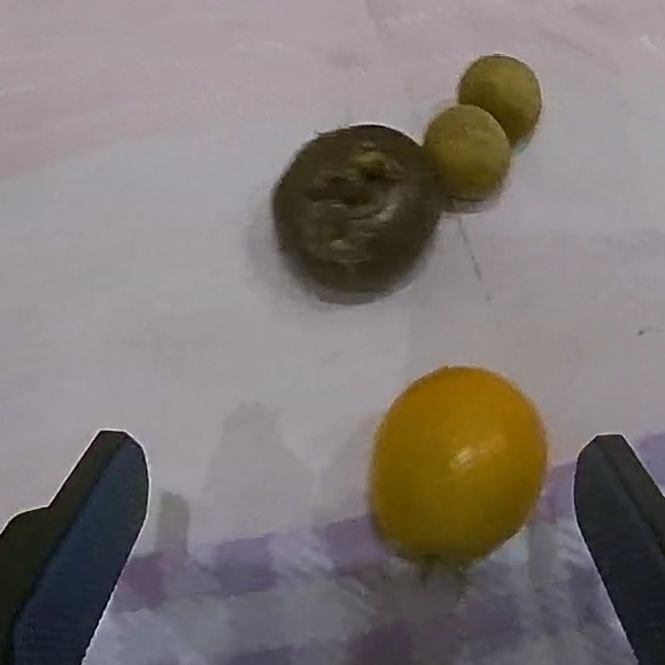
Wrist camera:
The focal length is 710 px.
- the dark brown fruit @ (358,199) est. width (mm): 39
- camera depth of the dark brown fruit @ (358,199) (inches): 7
